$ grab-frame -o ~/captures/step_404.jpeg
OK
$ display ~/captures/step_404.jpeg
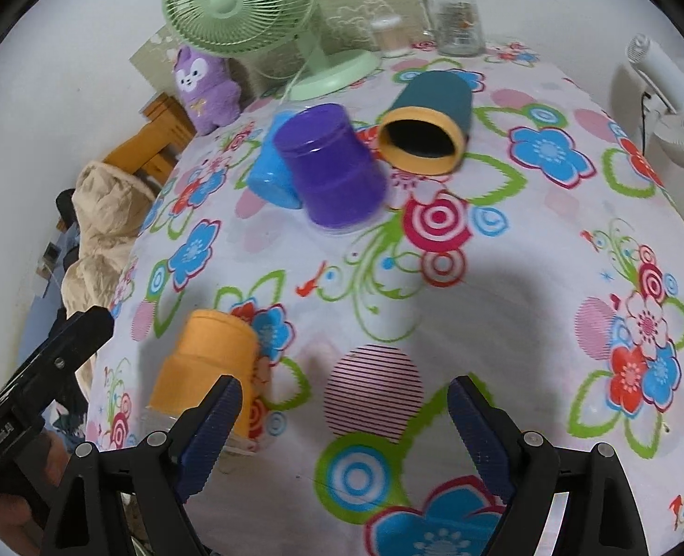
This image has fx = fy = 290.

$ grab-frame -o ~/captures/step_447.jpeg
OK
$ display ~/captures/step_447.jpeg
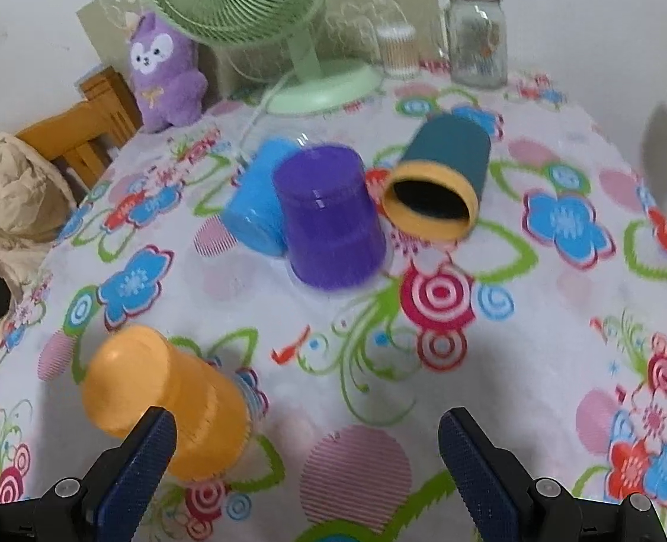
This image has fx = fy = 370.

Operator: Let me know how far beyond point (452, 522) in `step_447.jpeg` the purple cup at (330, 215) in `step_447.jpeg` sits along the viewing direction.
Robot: 6.1 cm.
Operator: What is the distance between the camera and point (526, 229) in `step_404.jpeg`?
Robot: 15.8 cm.
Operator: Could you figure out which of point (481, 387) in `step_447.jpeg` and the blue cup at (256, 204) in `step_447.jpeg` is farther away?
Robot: The blue cup at (256, 204) in `step_447.jpeg`.
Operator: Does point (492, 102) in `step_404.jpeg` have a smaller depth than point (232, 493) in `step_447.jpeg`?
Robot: No.
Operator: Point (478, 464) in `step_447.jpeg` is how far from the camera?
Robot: 7.8 cm.
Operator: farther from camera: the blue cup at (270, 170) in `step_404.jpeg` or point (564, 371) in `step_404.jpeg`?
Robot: The blue cup at (270, 170) in `step_404.jpeg`.
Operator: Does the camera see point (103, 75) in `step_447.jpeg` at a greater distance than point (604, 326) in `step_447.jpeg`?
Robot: Yes.
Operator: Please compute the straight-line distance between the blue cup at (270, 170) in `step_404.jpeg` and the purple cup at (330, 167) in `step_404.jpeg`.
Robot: 6.7 cm.
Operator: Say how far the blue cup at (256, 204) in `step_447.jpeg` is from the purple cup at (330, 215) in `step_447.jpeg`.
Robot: 6.8 cm.
